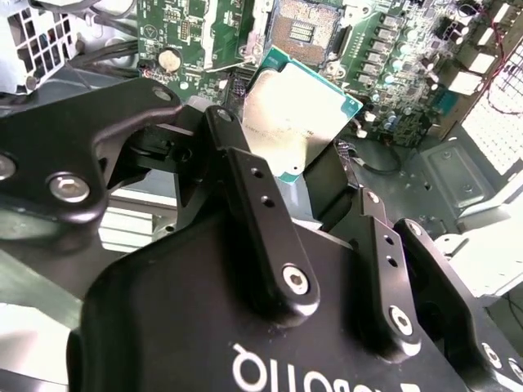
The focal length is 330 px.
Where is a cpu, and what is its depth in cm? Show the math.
Position in the image: (298, 114)
Edge pixels: (247, 92), (326, 145)
Size in pixels = √((326 - 247)² + (145 - 92)²) = 95 px
Actual size ≈ 4.4 cm
Depth = focal length × actual size / size in pixels = 330 × 4.4 / 95 = 15.3 cm
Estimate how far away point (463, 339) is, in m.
0.090
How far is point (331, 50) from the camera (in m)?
0.290
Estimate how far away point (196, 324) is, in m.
0.057
